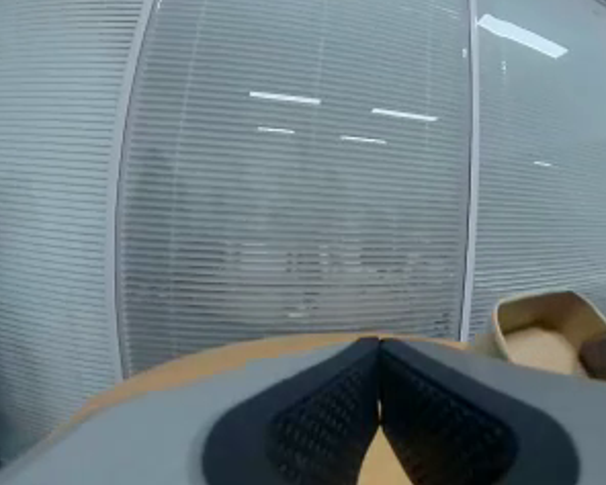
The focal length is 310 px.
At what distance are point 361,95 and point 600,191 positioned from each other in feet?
3.97

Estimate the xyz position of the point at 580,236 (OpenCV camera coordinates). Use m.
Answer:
(1.170, 0.019, 0.995)

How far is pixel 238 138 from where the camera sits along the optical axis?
84.6 centimetres

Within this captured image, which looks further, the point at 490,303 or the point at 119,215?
the point at 490,303

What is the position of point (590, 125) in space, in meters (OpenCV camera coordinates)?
(1.279, -0.493, 0.939)

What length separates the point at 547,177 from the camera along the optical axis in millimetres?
944

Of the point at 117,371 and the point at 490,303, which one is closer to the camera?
the point at 117,371

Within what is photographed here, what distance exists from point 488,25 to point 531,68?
25.8 centimetres

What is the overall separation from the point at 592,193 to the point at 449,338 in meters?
0.94

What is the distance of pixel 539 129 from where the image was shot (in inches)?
36.03

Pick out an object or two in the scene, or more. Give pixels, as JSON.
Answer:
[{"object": "container", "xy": [549, 330]}]

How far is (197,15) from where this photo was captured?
0.78 meters

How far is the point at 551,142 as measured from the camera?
0.93 metres

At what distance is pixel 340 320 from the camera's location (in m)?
0.94

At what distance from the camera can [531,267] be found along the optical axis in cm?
98.1

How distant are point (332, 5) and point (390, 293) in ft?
3.11

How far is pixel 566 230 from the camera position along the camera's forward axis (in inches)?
38.66

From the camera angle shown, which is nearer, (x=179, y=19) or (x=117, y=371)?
(x=179, y=19)
